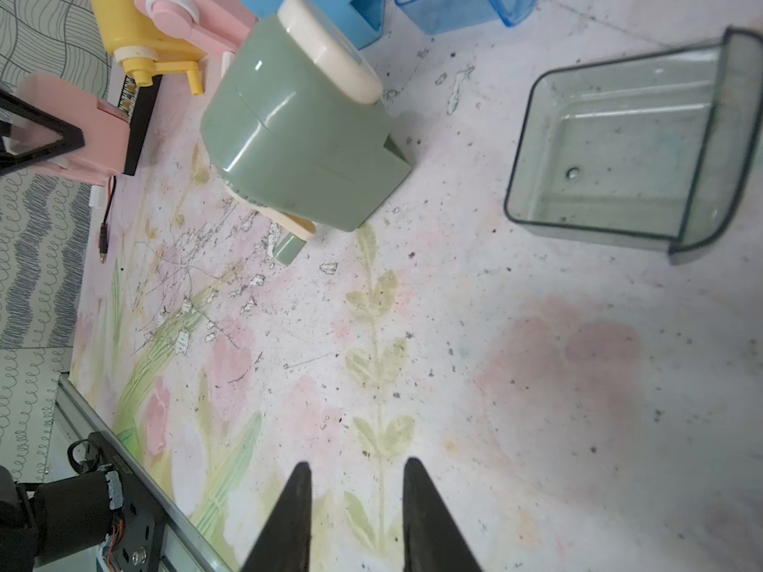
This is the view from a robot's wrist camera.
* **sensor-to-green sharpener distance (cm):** 14
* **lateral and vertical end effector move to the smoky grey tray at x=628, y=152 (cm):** right 10; up 7
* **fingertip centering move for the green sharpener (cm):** left 2; up 7
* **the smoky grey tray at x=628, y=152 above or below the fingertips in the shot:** above
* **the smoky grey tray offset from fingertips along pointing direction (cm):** 7
